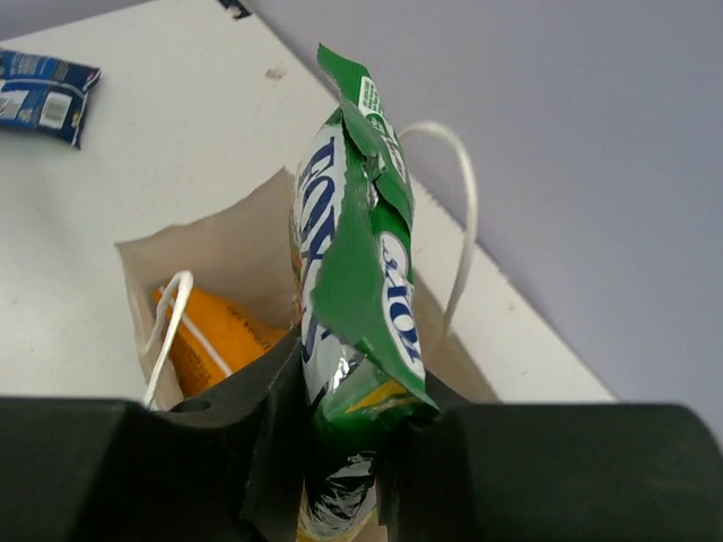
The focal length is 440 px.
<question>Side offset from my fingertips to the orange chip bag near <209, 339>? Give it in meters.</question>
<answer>left 0.105 metres</answer>
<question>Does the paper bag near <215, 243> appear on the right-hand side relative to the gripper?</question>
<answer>no</answer>
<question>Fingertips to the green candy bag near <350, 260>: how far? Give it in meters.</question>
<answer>0.065 metres</answer>
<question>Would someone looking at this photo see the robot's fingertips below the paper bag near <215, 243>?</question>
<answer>yes</answer>
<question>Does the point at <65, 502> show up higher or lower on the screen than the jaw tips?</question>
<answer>lower</answer>
